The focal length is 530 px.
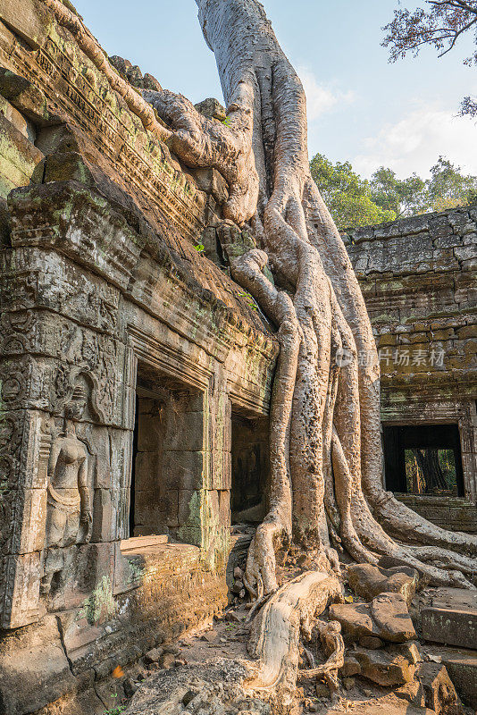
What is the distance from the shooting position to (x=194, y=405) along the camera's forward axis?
3910 mm

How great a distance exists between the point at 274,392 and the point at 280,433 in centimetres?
41

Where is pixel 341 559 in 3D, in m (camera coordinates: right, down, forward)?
(1.05, 2.04, 5.41)

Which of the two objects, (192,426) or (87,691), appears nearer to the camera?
(87,691)

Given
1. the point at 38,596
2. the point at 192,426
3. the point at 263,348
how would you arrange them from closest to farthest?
1. the point at 38,596
2. the point at 192,426
3. the point at 263,348

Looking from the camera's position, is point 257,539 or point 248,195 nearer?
point 257,539

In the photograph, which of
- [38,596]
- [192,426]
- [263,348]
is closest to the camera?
[38,596]

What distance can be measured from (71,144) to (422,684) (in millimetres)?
3672

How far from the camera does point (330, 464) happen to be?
5824mm

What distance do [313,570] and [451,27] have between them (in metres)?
6.87

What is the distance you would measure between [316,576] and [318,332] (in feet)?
8.43

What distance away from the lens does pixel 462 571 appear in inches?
225

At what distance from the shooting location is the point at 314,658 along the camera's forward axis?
10.7ft

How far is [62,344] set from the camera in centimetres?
234

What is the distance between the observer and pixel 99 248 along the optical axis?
2559mm

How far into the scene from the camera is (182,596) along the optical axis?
3.32 metres

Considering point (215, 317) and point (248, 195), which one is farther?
point (248, 195)

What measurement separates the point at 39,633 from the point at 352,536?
408cm

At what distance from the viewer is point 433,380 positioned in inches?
296

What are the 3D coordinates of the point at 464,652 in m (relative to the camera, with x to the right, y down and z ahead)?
(1.62, 2.12, 3.83)

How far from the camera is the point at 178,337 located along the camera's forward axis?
11.5 feet

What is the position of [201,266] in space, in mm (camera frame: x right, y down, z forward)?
(-305, -746, 4387)

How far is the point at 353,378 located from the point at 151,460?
10.7 ft
